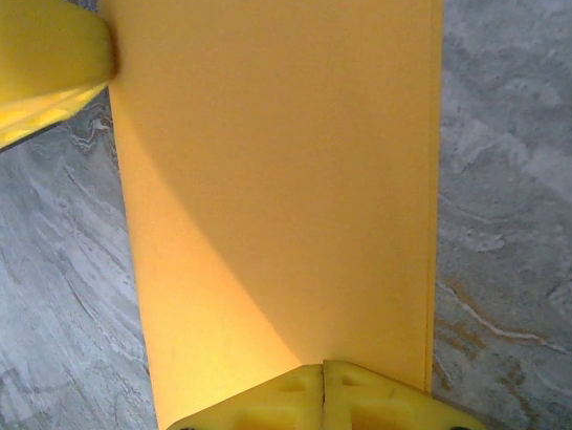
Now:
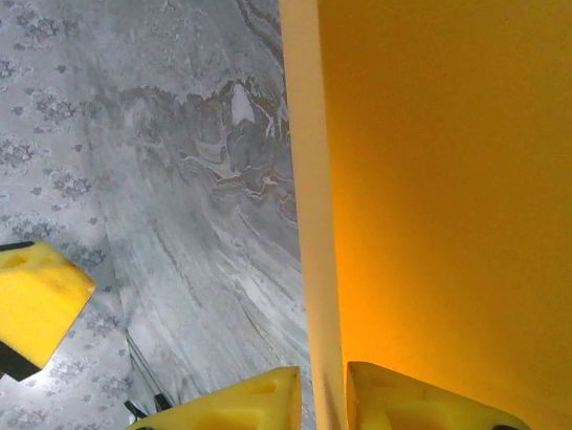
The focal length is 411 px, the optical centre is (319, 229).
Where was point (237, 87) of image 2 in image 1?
hidden
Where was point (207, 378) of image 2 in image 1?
[27, 370]
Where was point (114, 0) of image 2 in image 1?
out of view
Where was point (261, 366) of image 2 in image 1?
[89, 351]
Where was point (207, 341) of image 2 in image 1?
[27, 325]
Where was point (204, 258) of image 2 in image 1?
[22, 223]
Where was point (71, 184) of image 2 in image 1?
out of view
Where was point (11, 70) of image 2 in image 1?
out of view
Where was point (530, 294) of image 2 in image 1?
[376, 253]
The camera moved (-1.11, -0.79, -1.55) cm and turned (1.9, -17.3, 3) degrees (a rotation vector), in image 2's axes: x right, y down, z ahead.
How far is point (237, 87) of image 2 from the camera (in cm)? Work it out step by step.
Same point in image 1: hidden, so can't triangulate
Depth by eye ≈ 18.1 cm
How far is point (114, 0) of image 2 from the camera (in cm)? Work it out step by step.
Same point in image 1: out of view, so can't triangulate
Depth by eye ≈ 32.0 cm
